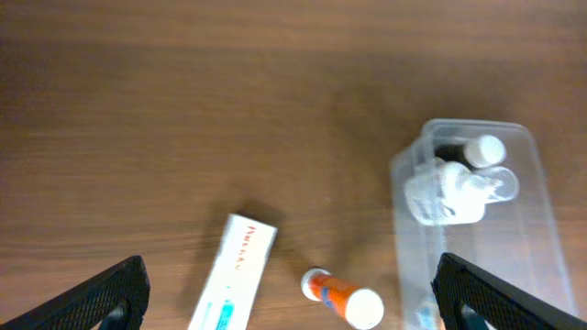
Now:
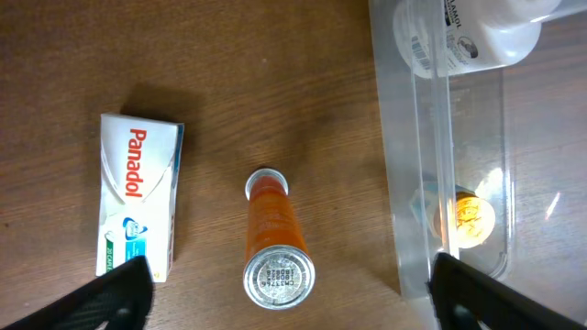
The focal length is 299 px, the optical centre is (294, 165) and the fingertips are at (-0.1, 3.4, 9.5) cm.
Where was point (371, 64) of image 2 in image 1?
[391, 211]
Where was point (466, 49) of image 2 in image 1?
[448, 210]
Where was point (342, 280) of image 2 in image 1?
out of view
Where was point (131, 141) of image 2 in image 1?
[246, 233]
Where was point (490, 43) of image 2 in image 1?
[461, 210]
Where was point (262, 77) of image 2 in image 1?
[325, 208]
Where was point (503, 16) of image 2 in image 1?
[467, 198]
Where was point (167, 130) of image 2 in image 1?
[268, 230]
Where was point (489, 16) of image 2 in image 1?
[460, 197]
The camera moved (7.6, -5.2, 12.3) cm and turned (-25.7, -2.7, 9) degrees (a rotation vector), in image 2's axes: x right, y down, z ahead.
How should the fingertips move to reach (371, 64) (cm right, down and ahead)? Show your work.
Same point in image 1: (391, 211)
Lens distortion: small
Corrected for the turn = (391, 211) rotated by (25.7, 2.7, -9) degrees = (407, 56)
Parallax in x = 407 − 371 = 36 px
Pixels from centre = 407 − 294 = 113 px
Depth = (focal length × move right − pixels from centre × move ahead) ÷ parallax = (299 × 7.6 − 113 × 12.3) ÷ 36 = (2272.4 − 1389.9) ÷ 36 = 882.5 ÷ 36 = 24.5 cm
Right of the camera = (x − centre x) × depth ÷ focal length = (371 − 294) × 24.5 ÷ 299 = 6.3 cm
Down from the camera = (y − centre y) × depth ÷ focal length = (64 − 165) × 24.5 ÷ 299 = -8.3 cm
Offset = (right, down, depth) − fingertips = (6.3, -8.3, 24.5) − (-0.1, 3.4, 9.5) = (6.4, -11.7, 15.0) cm
Between the fingers? no
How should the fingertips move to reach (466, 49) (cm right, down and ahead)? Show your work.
Same point in image 1: (448, 210)
Lens distortion: small
Corrected for the turn = (448, 210) rotated by (25.7, 2.7, -9) degrees = (470, 44)
Parallax in y = 44 − 49 = -5 px, too small to triangulate
Estimated depth ≈ 15.8 cm
Right of the camera = (x − centre x) × depth ÷ focal length = (466 − 294) × 15.8 ÷ 299 = 9.1 cm
Down from the camera = (y − centre y) × depth ÷ focal length = (49 − 165) × 15.8 ÷ 299 = -6.1 cm
Offset = (right, down, depth) − fingertips = (9.1, -6.1, 15.8) − (-0.1, 3.4, 9.5) = (9.2, -9.5, 6.3) cm
Between the fingers? no
